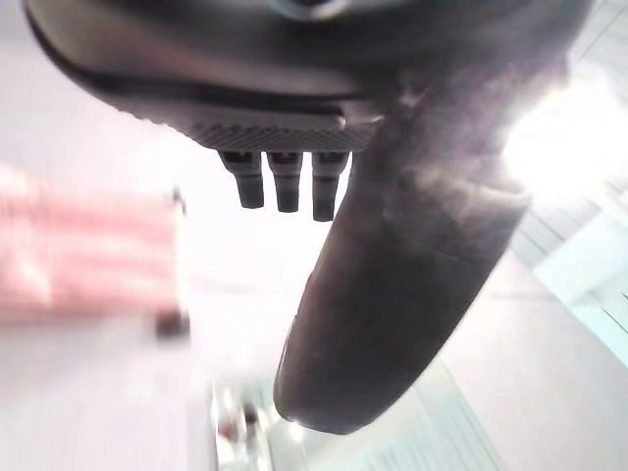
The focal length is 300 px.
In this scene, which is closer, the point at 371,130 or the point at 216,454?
the point at 371,130

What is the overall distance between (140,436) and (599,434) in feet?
4.09

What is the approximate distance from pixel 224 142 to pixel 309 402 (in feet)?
0.25

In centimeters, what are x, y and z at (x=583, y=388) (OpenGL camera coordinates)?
(90.7, -47.9, -99.9)

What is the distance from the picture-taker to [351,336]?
0.07 meters

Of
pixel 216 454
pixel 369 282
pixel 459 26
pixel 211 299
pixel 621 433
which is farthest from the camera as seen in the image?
pixel 621 433

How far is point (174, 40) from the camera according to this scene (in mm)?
49

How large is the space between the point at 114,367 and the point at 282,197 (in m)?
0.51

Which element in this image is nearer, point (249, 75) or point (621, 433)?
point (249, 75)

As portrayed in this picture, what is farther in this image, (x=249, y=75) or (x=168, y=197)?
(x=168, y=197)

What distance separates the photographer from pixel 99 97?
2.63 inches

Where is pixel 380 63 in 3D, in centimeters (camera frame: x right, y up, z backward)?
(1.1, 3.0, -4.9)

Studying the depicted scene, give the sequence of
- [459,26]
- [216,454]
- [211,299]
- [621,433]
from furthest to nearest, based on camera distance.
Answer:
1. [621,433]
2. [211,299]
3. [216,454]
4. [459,26]

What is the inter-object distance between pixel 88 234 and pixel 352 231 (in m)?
0.68

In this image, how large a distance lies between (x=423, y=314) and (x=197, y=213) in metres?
0.83

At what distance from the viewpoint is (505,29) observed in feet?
0.14

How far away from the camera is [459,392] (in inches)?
29.75

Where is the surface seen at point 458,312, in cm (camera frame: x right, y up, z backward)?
(3.0, -1.4, -6.2)

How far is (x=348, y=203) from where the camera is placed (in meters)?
0.07

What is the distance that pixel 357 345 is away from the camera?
71 millimetres

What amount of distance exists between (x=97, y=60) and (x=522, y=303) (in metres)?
1.40

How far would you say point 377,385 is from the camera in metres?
0.07

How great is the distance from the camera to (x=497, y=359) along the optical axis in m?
0.89
